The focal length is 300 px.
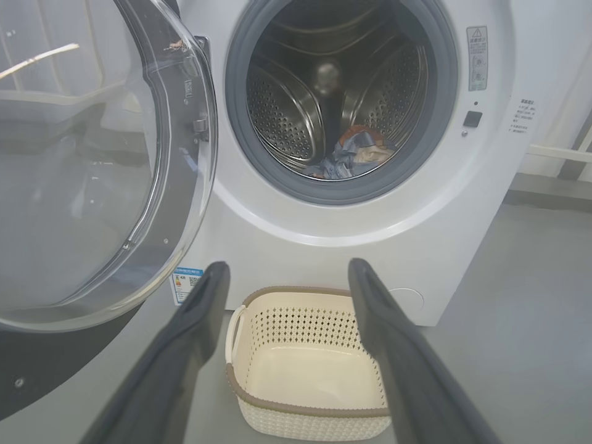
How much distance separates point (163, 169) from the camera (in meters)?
0.342

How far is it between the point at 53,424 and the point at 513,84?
2.753ft

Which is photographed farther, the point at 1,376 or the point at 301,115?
the point at 301,115

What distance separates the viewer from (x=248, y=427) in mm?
478

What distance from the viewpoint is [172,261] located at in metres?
0.268

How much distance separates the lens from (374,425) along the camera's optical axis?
38.9 centimetres

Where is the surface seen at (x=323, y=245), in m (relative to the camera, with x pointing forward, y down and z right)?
(0.541, 0.043, 0.050)

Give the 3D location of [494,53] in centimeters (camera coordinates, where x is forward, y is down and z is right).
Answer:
(38.0, -22.3, 26.3)

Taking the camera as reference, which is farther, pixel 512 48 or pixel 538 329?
pixel 538 329

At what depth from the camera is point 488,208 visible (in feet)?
1.599

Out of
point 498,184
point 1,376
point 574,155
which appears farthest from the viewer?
point 574,155

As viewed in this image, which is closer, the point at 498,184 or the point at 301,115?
the point at 498,184

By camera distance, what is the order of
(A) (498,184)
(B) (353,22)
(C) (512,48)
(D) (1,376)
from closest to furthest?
(D) (1,376), (C) (512,48), (A) (498,184), (B) (353,22)

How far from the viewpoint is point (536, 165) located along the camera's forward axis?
4.658 feet

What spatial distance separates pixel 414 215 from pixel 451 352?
1.077 feet

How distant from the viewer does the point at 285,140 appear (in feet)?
2.417

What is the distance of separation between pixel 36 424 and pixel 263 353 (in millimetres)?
372

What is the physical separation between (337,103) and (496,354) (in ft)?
2.212

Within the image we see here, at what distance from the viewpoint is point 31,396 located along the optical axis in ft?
0.794

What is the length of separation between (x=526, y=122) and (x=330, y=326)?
47.0cm

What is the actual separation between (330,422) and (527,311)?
656mm

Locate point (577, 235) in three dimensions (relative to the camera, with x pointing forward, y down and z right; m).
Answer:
(1.128, 0.053, 1.103)

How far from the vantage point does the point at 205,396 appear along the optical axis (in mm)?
511
